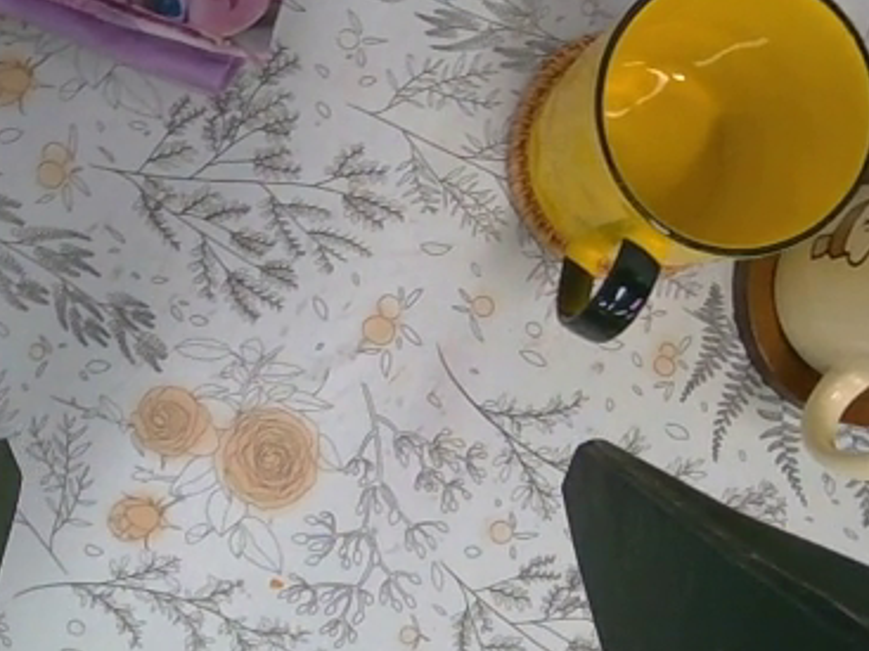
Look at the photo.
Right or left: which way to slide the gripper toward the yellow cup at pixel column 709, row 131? Right
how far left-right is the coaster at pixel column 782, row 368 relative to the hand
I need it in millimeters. Right by 190 mm
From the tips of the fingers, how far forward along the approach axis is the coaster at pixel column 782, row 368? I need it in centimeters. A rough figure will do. About 14 cm
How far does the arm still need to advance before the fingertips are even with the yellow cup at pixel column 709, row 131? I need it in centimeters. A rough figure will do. About 21 cm
